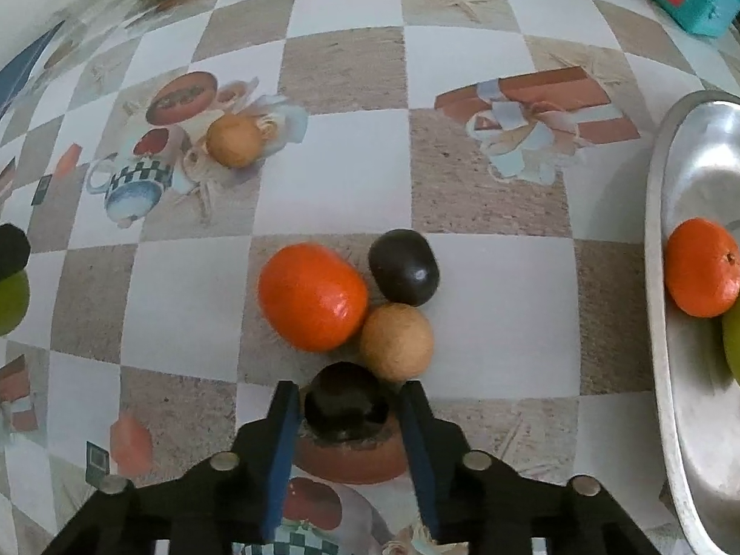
How wide is the tangerine seen at (311, 294) from the gripper's point of view in cm? A rough figure will do. ~3 cm.
How far away from the viewer does the tangerine seen at (311, 294) sit in cm? A rough figure will do. ~11 cm.
